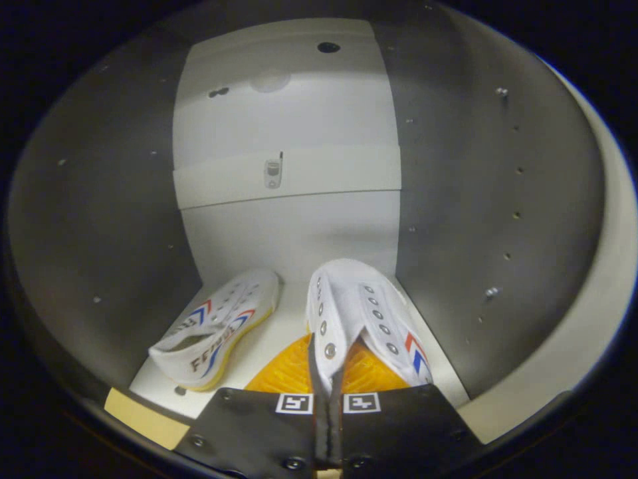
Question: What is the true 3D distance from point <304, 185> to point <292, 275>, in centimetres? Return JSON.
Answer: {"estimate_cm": 16.7}

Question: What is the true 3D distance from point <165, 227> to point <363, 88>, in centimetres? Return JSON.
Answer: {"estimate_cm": 38.0}

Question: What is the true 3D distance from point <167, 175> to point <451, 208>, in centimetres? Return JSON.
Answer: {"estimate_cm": 38.2}

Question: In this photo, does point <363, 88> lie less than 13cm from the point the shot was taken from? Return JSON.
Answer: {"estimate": false}

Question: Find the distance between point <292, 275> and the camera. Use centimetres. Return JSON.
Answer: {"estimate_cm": 35.8}

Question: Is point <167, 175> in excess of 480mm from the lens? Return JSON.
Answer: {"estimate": false}

